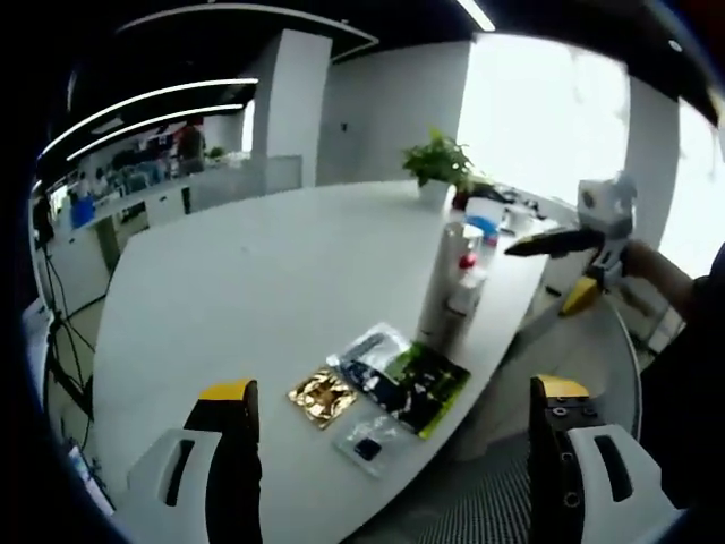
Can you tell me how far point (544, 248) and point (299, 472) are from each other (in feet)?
1.302

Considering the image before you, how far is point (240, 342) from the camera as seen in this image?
0.970 ft

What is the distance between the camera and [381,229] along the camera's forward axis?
2.419ft

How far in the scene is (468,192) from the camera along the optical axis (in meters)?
1.066

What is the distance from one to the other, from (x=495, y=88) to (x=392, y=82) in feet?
4.119

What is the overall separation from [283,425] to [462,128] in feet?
8.832

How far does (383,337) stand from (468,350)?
0.131 m

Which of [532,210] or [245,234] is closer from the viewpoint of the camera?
[245,234]

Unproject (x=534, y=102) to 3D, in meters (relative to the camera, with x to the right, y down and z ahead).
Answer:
(1.422, -1.694, 1.497)

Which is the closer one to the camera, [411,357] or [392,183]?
[411,357]

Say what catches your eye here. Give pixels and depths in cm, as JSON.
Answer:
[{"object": "potted plant", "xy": [440, 163], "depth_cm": 97.4}]

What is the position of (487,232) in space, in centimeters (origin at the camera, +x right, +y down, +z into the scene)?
(33.1, -15.1, 72.4)

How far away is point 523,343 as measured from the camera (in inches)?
14.42

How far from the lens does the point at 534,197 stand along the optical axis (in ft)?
5.404

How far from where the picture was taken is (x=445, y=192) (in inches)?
41.09

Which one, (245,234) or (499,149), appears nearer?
(245,234)

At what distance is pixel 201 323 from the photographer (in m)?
0.306

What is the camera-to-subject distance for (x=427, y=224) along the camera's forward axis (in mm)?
832
